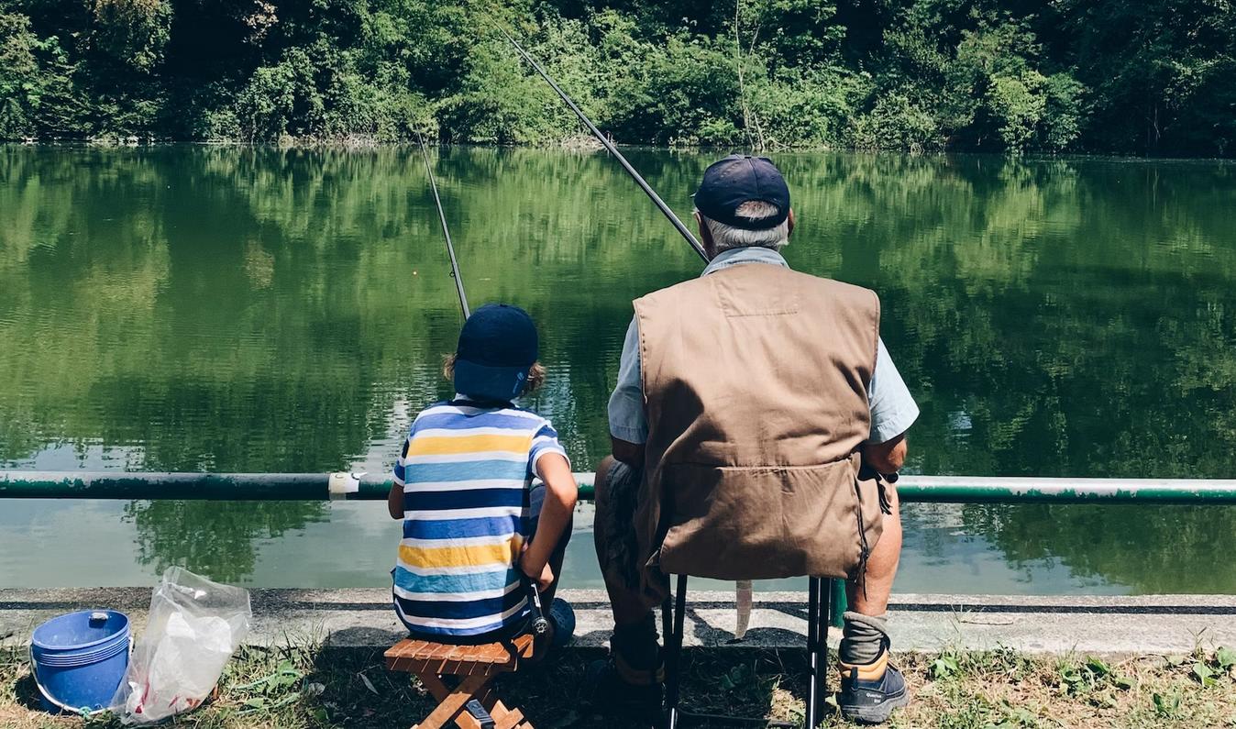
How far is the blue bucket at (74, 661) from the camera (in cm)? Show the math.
Endpoints: (80, 611), (80, 713)
Actual size ≈ 19.9 cm
Size in the image = 713 - 611 = 102 px
Focal length ≈ 1280 px
Depth = focal length · actual size / size in the image = 1280 · 19.9 / 102 = 249.7 cm
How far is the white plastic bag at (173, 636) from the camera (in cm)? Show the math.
Endpoints: (186, 569), (129, 725)
Actual size ≈ 32.8 cm
Size in the image = √((186 - 129)² + (725 - 569)²) = 166 px
Depth = focal length · actual size / size in the image = 1280 · 32.8 / 166 = 252.9 cm
